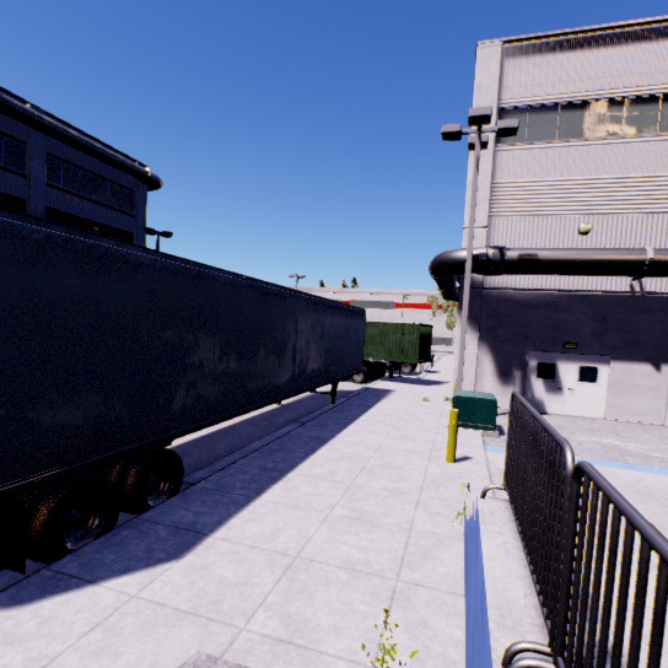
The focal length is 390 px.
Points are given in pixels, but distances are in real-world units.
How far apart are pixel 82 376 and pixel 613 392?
57.6 feet

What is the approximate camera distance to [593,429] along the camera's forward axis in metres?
13.4

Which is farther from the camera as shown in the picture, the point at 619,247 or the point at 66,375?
the point at 619,247

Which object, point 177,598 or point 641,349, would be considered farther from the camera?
point 641,349

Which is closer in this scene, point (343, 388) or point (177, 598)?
point (177, 598)

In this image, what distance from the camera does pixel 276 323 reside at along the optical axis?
9.46m

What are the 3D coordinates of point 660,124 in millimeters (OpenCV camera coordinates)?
(12403, -7907, 14889)

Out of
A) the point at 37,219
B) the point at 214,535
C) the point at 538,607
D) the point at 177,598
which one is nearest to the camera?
the point at 538,607

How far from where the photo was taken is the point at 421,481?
290 inches

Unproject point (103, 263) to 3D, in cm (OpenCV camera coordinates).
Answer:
(-280, -84, 497)

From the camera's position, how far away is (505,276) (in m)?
16.4

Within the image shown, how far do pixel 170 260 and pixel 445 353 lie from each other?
217ft

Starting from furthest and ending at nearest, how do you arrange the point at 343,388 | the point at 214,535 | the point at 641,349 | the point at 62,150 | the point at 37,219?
the point at 62,150 > the point at 343,388 > the point at 641,349 > the point at 214,535 > the point at 37,219

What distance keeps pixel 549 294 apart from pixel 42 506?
670 inches

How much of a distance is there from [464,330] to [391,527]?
917cm

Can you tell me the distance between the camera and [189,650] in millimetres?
3303

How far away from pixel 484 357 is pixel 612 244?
650 cm

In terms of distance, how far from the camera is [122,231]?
31.0 meters

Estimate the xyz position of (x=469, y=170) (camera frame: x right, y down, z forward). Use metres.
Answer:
(5.74, -6.85, 16.72)

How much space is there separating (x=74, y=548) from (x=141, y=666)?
2.22m

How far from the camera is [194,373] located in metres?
6.67

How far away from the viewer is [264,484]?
22.7 feet

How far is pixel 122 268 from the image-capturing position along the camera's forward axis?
523 centimetres
